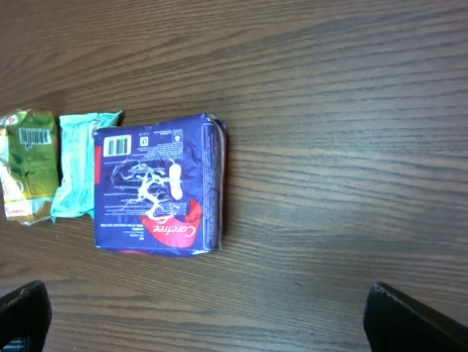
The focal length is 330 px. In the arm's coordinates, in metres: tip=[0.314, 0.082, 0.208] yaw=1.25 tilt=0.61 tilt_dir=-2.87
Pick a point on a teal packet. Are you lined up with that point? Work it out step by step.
Teal packet: pixel (72, 203)
Going straight down, the gripper lands at: (292, 233)
Offset right in the picture: about -0.234 m
Offset up in the picture: about 0.026 m
Picture right, in the arm's axes = (cos(yaw), sin(yaw)) = (cos(1.25), sin(1.25)) = (0.315, 0.949)
Picture up, in the arm's axes = (-sin(yaw), cos(yaw)) = (-0.949, 0.315)
Move = offset right * picture right + offset up * picture up = -0.234 * (0.315, 0.949) + 0.026 * (-0.949, 0.315) = (-0.098, -0.214) m
New position = tip + move = (0.314, 0.082) + (-0.098, -0.214) = (0.216, -0.132) m
Distance to move = sqrt((-0.098)^2 + (-0.214)^2) = 0.235 m
Lined up (within 0.02 m)? 0.235 >= 0.02, so no
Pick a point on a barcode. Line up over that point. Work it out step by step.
Barcode: pixel (34, 136)
Going straight down, the gripper lands at: (292, 233)
Offset right in the picture: about -0.260 m
Offset up in the picture: about 0.096 m
Picture right, in the arm's axes = (cos(yaw), sin(yaw)) = (cos(1.25), sin(1.25)) = (0.315, 0.949)
Picture up, in the arm's axes = (-sin(yaw), cos(yaw)) = (-0.949, 0.315)
Move = offset right * picture right + offset up * picture up = -0.260 * (0.315, 0.949) + 0.096 * (-0.949, 0.315) = (-0.173, -0.216) m
New position = tip + move = (0.314, 0.082) + (-0.173, -0.216) = (0.141, -0.134) m
Distance to move = sqrt((-0.173)^2 + (-0.216)^2) = 0.277 m
Lined up to begin with (within 0.02 m)? 0.277 >= 0.02, so no
